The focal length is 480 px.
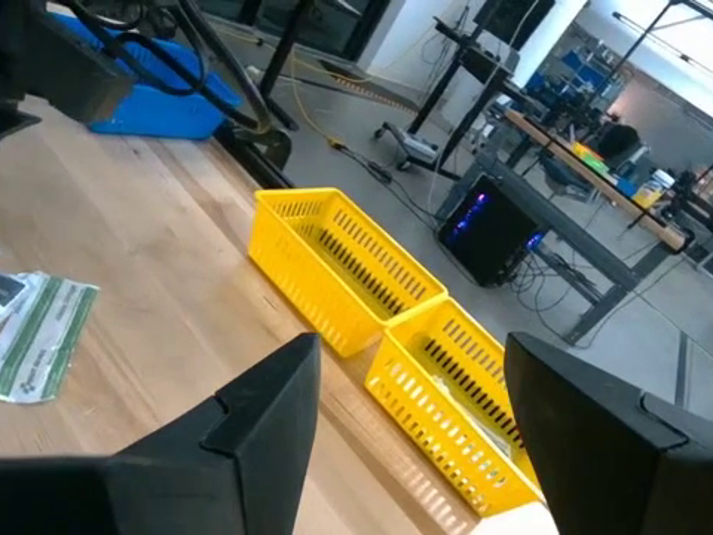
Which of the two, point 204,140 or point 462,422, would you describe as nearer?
point 462,422

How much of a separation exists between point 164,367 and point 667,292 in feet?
17.85

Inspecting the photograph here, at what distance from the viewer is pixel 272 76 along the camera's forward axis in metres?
3.22

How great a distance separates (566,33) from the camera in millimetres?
4281

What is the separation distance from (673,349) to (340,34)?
4.08m

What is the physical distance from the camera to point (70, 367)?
25.9 centimetres

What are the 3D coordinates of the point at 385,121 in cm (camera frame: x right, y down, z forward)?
(25.0, -124.4, 409.1)

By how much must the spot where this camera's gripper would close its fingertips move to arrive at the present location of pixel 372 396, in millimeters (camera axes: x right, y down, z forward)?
(-3, 78, 253)

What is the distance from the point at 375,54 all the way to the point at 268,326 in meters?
5.02

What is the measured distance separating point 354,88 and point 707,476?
4797 mm

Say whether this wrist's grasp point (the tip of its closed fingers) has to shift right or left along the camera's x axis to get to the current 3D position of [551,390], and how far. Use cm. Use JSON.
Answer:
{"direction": "right", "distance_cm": 1.9}

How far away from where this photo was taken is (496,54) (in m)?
3.25

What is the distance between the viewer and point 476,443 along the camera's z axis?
0.31 meters

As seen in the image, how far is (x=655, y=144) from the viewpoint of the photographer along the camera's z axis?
3836 mm

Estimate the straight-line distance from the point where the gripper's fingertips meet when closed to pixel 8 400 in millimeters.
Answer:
221

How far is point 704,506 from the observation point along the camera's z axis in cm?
5.0

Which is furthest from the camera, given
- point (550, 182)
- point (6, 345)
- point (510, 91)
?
point (550, 182)

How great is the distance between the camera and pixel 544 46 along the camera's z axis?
436.4 centimetres

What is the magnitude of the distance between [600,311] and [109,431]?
2.87 m

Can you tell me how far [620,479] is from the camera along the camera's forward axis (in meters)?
0.06

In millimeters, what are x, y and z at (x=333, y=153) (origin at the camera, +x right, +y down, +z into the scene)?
(-147, -742, 3155)

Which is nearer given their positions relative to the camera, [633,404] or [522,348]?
[633,404]

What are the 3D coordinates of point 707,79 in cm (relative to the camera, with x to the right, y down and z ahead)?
(271.1, -145.1, 358.0)

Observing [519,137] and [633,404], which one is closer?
[633,404]

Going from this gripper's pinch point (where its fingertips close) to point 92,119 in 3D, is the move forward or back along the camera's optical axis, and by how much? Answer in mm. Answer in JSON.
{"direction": "forward", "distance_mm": 144}

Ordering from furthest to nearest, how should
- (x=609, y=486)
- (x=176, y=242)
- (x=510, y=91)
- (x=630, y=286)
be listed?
1. (x=510, y=91)
2. (x=630, y=286)
3. (x=176, y=242)
4. (x=609, y=486)

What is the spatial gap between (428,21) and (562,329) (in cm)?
345.8
